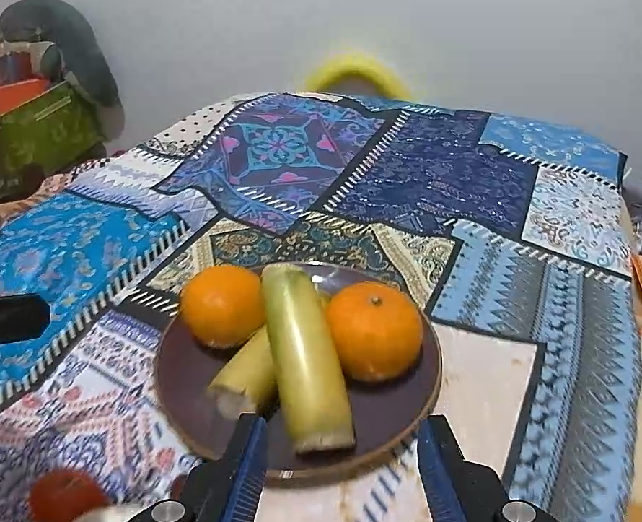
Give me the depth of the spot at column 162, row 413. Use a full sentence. Looking through the camera, the spot at column 162, row 413 is about 27 centimeters away.
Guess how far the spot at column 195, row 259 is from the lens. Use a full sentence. The distance between the lens and the spot at column 195, row 259 is 41 centimeters.
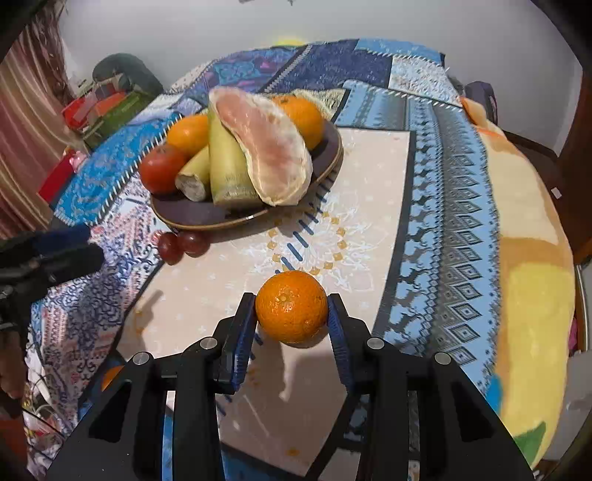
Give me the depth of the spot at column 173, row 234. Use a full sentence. Looking through the camera, the spot at column 173, row 234 is about 17 centimeters away.
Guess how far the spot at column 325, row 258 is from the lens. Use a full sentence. The distance between the lens and the spot at column 325, row 258 is 15 centimeters.
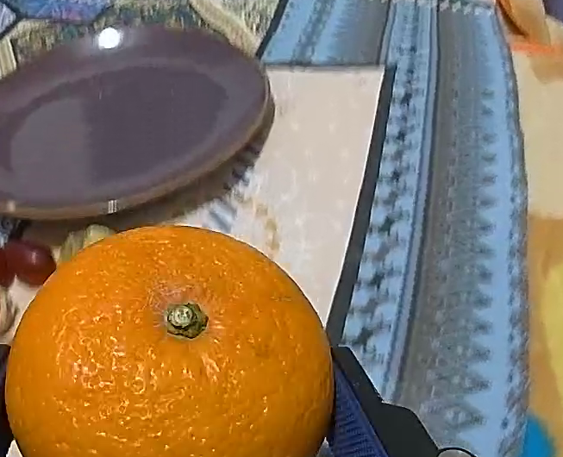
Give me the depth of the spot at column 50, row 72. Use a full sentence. Looking through the camera, the spot at column 50, row 72 is about 34 centimeters away.
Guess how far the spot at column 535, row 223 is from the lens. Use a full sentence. The distance between the lens and the spot at column 535, row 223 is 25 centimeters.
